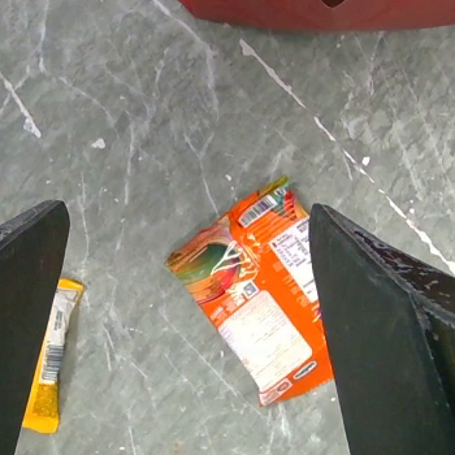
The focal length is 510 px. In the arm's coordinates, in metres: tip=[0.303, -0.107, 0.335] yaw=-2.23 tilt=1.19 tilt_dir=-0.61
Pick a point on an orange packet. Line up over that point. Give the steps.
Orange packet: at (247, 267)
Going straight down, the gripper lands at: (254, 284)
Error right in the picture ≈ -0.005 m
Error up in the picture ≈ 0.014 m
Picture right, in the arm's axes = (cos(yaw), sin(yaw)) = (cos(-2.23), sin(-2.23)) = (-0.612, -0.790)
Picture up, in the arm's axes = (-sin(yaw), cos(yaw)) = (0.790, -0.612)
Move = error right × picture right + error up × picture up = -0.005 × (-0.612, -0.790) + 0.014 × (0.790, -0.612) = (0.014, -0.005) m
Target = tip + move = (0.303, -0.107) + (0.014, -0.005) = (0.317, -0.112) m
Distance to move = √(0.014² + (-0.005)²) = 0.015 m
Lined up before moving (within 0.02 m)? 0.015 < 0.02, so yes
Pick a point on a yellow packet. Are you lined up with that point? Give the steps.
Yellow packet: at (42, 416)
Going straight down, the gripper lands at: (254, 284)
Error right in the picture ≈ -0.185 m
Error up in the picture ≈ -0.109 m
Picture right, in the arm's axes = (cos(yaw), sin(yaw)) = (cos(-2.23), sin(-2.23)) = (-0.612, -0.790)
Picture up, in the arm's axes = (-sin(yaw), cos(yaw)) = (0.790, -0.612)
Move = error right × picture right + error up × picture up = -0.185 × (-0.612, -0.790) + (-0.109) × (0.790, -0.612) = (0.027, 0.213) m
Target = tip + move = (0.303, -0.107) + (0.027, 0.213) = (0.330, 0.106) m
Distance to move = √(0.027² + 0.213²) = 0.215 m
Lined up (within 0.02 m)? 0.215 ≥ 0.02, so no
